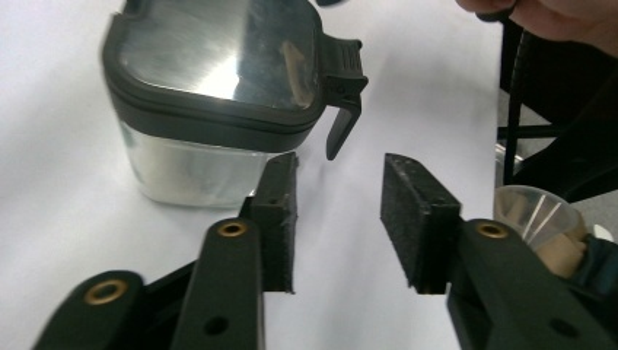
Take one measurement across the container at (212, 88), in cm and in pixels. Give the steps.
True size ~ 10.1 cm
Opposite edges: (112, 104), (360, 104)
Size in pixels = 360 - 112 = 248 px
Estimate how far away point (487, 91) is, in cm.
31.0
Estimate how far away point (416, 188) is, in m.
0.08
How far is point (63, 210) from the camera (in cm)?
14.9
